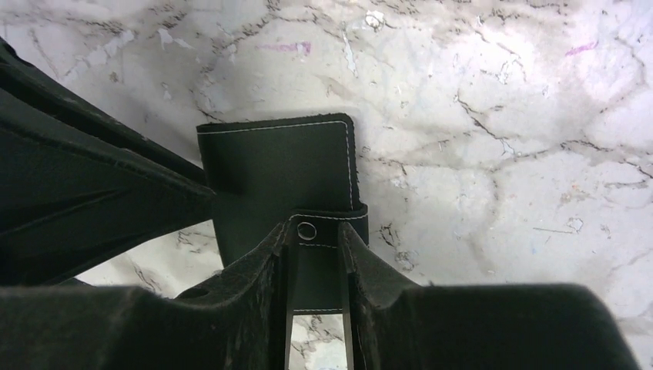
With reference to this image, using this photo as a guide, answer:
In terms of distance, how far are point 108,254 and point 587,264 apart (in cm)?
20.9

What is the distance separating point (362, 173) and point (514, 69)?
0.079 m

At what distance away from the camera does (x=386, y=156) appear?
160 millimetres

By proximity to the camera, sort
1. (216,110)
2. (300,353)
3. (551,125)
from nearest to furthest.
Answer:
(551,125)
(216,110)
(300,353)

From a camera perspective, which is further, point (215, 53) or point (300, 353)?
point (300, 353)

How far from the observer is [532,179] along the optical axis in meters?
0.151

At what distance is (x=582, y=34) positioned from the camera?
0.129m

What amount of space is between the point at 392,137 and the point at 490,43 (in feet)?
0.181

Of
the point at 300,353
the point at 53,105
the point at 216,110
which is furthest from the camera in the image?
the point at 300,353

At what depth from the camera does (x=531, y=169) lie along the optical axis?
14.9 centimetres

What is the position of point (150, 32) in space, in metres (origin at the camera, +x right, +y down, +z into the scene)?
(-0.087, -0.075, 0.162)

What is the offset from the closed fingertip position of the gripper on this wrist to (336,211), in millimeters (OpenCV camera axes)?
(9, -7, 12)

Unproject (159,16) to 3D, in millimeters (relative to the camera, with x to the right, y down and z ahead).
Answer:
(-81, -82, 158)

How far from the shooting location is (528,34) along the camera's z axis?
0.435 feet

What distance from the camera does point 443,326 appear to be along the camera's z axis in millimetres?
31

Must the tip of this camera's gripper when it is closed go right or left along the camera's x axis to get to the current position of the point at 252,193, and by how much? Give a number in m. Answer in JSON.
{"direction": "left", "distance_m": 0.032}

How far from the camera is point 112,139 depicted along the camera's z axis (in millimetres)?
127

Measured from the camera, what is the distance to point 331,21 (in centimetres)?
14.5

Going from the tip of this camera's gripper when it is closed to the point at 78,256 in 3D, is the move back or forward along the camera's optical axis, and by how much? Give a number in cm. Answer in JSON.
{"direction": "back", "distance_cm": 3.1}

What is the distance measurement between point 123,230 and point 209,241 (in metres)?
0.074

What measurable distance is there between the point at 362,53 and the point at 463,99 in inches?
1.91

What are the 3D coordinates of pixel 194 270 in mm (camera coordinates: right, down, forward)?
(-83, 51, 206)

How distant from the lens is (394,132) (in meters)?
0.155

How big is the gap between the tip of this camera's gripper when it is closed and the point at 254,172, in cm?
4.3

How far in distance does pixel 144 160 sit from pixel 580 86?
174 millimetres

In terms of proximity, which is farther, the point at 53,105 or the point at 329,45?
the point at 329,45

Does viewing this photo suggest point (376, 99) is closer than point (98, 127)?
No
